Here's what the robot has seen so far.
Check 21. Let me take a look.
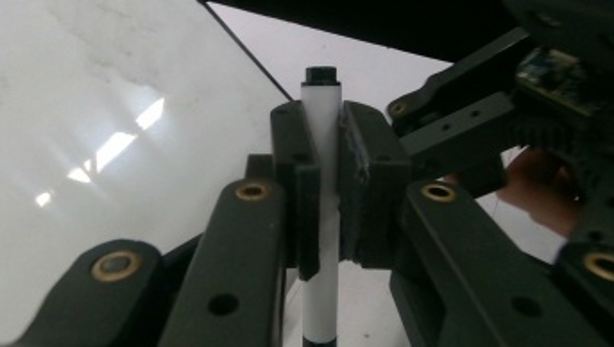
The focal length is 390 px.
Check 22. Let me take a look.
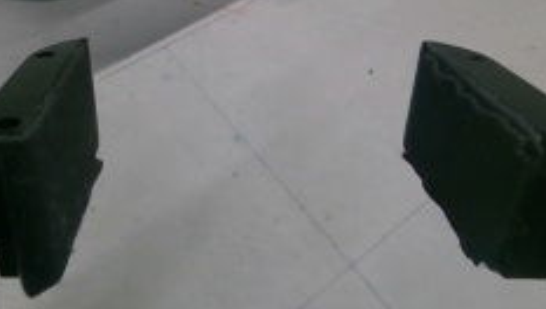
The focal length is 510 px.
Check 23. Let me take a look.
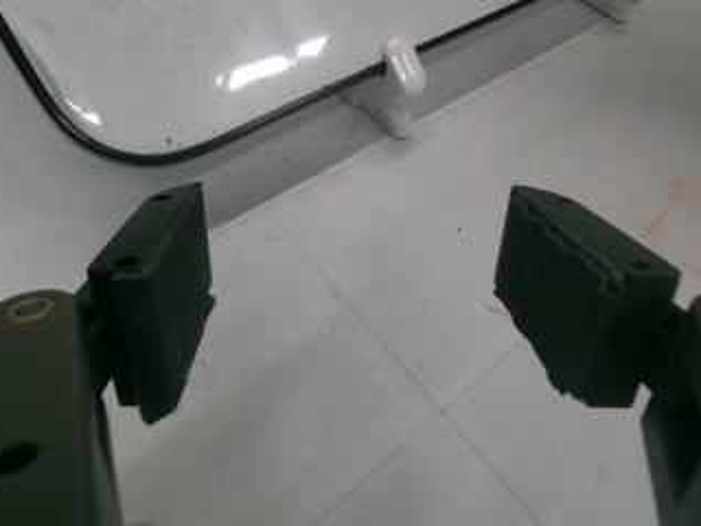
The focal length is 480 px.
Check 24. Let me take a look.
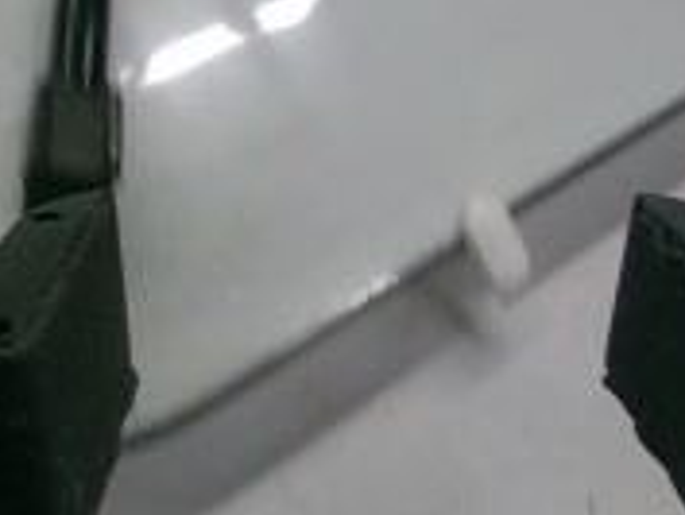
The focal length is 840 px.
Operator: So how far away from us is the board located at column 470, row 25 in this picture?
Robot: 206 millimeters
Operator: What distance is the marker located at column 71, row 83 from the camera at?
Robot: 150 millimeters
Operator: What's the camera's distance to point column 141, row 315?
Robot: 160 millimeters
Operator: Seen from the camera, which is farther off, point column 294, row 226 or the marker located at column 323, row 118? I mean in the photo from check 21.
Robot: The marker located at column 323, row 118
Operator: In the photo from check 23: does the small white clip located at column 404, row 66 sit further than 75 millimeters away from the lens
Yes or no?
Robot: Yes
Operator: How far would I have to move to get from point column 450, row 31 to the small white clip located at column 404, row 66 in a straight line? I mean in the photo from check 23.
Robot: 34 millimeters
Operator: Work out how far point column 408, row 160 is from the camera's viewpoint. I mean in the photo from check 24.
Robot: 193 millimeters
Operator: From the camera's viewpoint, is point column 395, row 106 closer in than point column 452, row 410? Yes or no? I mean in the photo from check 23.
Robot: No
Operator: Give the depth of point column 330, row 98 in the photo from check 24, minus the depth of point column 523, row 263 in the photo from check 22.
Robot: 102 millimeters
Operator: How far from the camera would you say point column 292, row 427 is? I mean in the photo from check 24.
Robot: 197 millimeters
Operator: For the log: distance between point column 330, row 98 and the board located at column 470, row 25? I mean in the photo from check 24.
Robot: 44 millimeters
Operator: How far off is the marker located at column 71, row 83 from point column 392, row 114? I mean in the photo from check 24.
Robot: 73 millimeters
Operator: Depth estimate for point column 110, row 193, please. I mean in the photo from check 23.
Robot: 171 millimeters
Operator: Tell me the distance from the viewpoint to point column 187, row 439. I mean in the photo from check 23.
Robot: 129 millimeters
